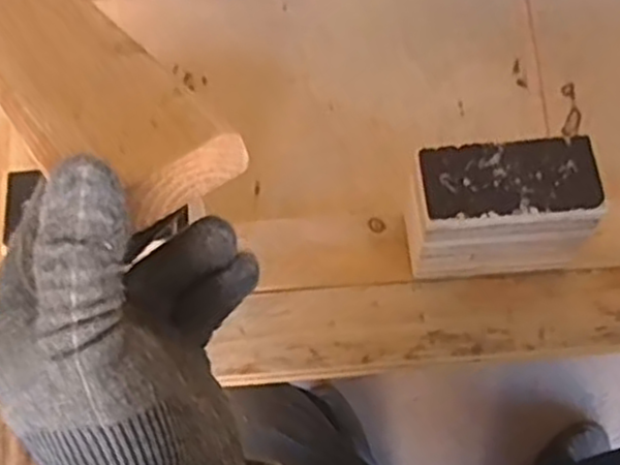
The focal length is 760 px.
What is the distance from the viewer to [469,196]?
0.495 m

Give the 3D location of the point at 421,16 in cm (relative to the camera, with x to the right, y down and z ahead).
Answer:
(9.9, -18.6, 68.8)

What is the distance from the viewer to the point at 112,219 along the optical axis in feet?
0.816

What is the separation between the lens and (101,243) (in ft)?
0.805

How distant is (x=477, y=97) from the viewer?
0.652 meters

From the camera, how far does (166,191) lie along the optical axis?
0.287 m

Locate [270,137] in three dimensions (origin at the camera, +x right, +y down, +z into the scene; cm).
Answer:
(-3.1, -7.4, 64.0)

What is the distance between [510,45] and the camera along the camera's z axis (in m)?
0.674

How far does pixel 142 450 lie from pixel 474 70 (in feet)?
1.662

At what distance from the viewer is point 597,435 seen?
3.464 ft

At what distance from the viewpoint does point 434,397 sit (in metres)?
1.131

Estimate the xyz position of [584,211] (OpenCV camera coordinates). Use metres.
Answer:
(0.179, -0.012, 0.489)

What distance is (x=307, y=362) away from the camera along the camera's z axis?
538 millimetres
